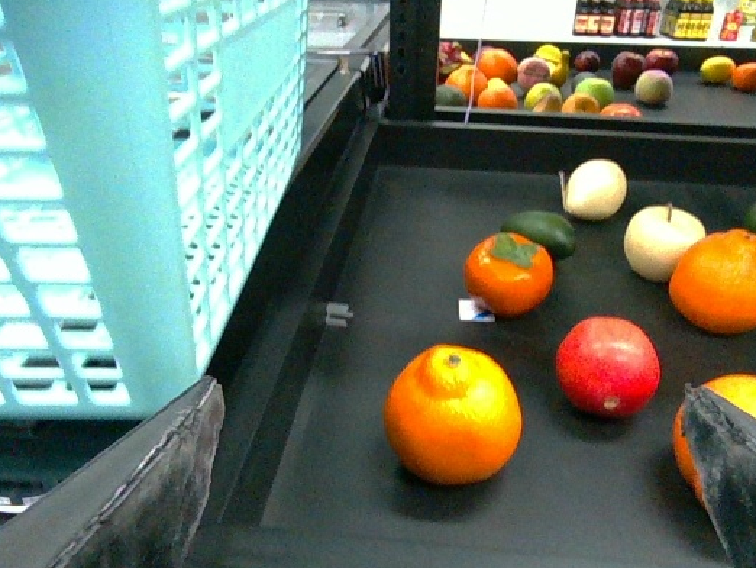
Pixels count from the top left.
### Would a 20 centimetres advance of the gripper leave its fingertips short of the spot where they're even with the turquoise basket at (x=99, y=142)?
No.

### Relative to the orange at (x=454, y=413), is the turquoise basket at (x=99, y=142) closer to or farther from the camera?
closer

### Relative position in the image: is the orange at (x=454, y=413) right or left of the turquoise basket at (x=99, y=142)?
right

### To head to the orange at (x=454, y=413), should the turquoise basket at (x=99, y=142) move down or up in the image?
down

